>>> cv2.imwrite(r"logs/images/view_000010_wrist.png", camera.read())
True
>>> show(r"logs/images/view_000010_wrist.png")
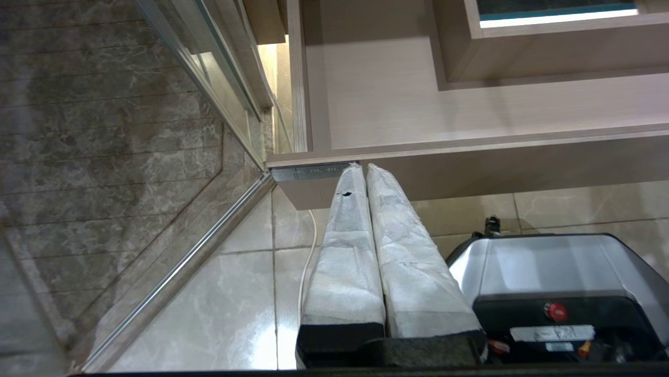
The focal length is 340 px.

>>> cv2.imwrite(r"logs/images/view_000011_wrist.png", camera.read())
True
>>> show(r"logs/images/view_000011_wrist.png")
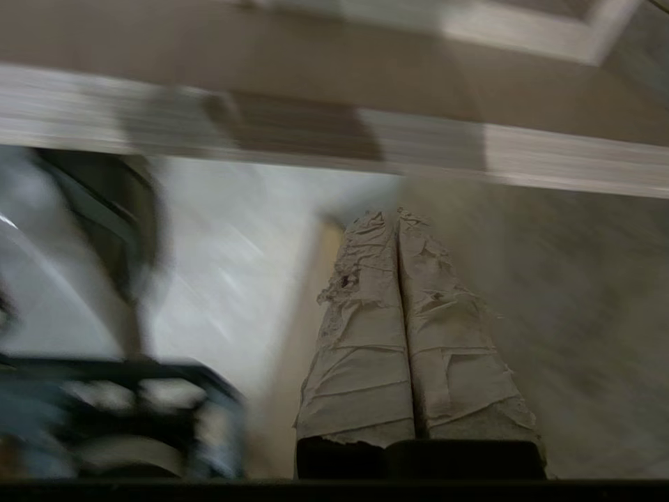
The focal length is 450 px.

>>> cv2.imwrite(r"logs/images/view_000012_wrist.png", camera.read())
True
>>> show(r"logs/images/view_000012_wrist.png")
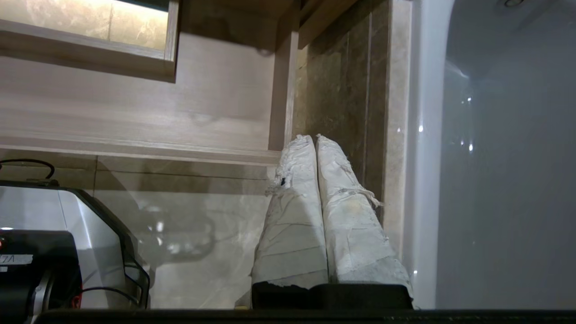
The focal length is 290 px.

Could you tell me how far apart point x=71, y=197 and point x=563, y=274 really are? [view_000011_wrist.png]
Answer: 48.2 cm
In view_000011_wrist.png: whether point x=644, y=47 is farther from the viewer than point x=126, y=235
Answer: No
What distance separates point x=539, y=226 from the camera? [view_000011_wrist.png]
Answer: 37.9 cm
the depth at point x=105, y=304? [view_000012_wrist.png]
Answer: 65.0 cm
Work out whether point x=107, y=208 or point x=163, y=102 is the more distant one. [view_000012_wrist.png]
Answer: Point x=107, y=208
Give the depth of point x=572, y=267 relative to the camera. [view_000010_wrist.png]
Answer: 50.0 cm
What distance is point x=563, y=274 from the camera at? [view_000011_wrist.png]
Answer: 35.6 cm
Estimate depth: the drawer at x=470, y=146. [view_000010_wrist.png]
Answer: 34.5 cm
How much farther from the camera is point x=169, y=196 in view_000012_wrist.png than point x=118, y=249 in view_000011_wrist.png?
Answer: 36.9 cm
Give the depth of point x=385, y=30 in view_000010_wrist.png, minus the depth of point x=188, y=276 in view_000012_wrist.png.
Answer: -35.1 cm
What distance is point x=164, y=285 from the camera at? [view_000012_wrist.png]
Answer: 91.5 cm
